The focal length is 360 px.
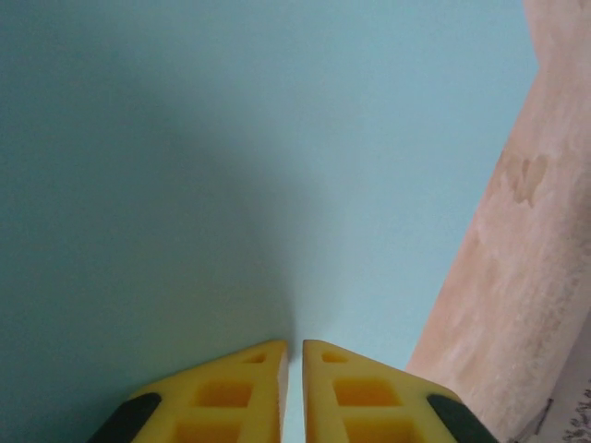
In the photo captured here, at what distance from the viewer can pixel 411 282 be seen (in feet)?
0.424

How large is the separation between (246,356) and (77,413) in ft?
0.108

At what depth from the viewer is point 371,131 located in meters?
0.089

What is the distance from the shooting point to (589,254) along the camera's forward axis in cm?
39.9

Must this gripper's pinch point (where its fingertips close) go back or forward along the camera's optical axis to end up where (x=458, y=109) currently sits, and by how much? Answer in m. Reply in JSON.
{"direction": "forward", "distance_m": 0.018}

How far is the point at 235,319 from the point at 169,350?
0.050 ft

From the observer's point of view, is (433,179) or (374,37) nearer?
(374,37)

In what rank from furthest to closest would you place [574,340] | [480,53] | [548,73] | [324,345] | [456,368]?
[574,340]
[456,368]
[548,73]
[480,53]
[324,345]

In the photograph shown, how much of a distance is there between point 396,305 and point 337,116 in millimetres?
75

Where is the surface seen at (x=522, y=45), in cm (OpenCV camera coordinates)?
(8.2, -6.3, 12.7)

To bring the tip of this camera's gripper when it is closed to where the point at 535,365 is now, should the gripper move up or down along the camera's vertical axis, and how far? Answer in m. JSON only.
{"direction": "down", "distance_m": 0.122}

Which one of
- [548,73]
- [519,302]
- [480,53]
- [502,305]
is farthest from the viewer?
[519,302]

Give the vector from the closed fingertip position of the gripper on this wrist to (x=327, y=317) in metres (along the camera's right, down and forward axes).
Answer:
(0.010, -0.008, 0.008)

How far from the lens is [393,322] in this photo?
13.0 cm

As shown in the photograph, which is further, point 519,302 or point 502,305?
point 519,302

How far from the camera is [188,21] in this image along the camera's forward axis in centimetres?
5.4

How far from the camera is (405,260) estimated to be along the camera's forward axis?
12.1 cm

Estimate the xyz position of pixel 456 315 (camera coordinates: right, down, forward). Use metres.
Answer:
(0.080, 0.043, 0.173)

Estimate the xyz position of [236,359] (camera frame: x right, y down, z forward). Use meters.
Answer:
(-0.011, 0.029, 0.079)

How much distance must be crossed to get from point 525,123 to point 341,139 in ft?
0.379

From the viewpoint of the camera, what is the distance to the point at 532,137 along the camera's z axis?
164 mm

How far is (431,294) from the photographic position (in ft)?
0.473

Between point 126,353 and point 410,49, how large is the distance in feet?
0.301

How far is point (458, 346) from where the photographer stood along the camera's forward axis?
190mm

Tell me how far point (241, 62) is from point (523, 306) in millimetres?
285

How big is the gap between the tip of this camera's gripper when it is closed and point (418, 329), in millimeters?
75

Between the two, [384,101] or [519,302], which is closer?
[384,101]
